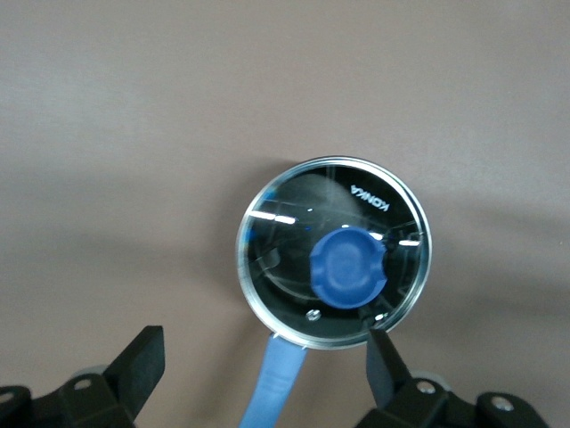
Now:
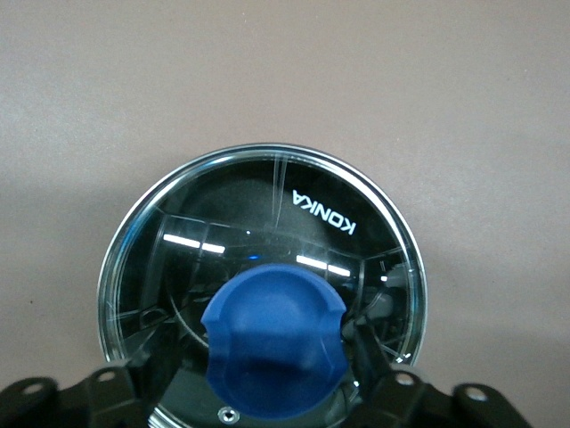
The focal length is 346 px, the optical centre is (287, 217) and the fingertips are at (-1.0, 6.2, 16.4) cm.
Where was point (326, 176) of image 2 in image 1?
[371, 177]
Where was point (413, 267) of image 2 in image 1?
[422, 232]
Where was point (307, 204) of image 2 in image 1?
[360, 193]
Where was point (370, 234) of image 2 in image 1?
[396, 211]
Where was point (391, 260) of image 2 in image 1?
[408, 230]
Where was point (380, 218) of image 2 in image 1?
[404, 202]
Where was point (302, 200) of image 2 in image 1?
[357, 191]
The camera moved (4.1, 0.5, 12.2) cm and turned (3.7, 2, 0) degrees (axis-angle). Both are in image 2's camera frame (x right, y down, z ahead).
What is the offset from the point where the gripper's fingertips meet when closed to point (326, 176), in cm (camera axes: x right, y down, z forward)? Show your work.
Same point in image 1: (371, 177)
Lens distortion: small
Corrected for the turn = (371, 177) rotated by (-3.7, -2, 0) degrees = (358, 200)
Disparity in x = 358 - 326 = 32 px
Pixels from centre = 358 - 287 = 71 px
Depth = (focal length * move right - pixels from centre * move ahead) / disparity = (346 * 4.1 - 71 * 12.2) / 32 = (1418.6 - 866.2) / 32 = 552.4 / 32 = 17.3 cm
Right of the camera = (x - centre x) * depth / focal length = (326 - 287) * 17.3 / 346 = 2.0 cm
Down from the camera = (y - centre y) * depth / focal length = (176 - 217) * 17.3 / 346 = -2.1 cm
From the fingertips = (right, down, depth) - fingertips = (2.0, -2.1, 17.3) - (-1.0, 6.2, 16.4) = (3.0, -8.3, 0.9) cm
Between the fingers? no
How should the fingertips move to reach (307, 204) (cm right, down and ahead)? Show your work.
Same point in image 1: (360, 193)
Lens distortion: small
Corrected for the turn = (360, 193) rotated by (-3.7, -2, 0) degrees = (347, 215)
Disparity in x = 347 - 307 = 40 px
Pixels from centre = 347 - 287 = 60 px
Depth = (focal length * move right - pixels from centre * move ahead) / disparity = (346 * 4.1 - 60 * 12.2) / 40 = (1418.6 - 732) / 40 = 686.6 / 40 = 17.2 cm
Right of the camera = (x - centre x) * depth / focal length = (307 - 287) * 17.2 / 346 = 1.0 cm
Down from the camera = (y - centre y) * depth / focal length = (204 - 217) * 17.2 / 346 = -0.6 cm
From the fingertips = (right, down, depth) - fingertips = (1.0, -0.6, 17.2) - (-1.0, 6.2, 16.4) = (2.0, -6.8, 0.8) cm
Between the fingers? no
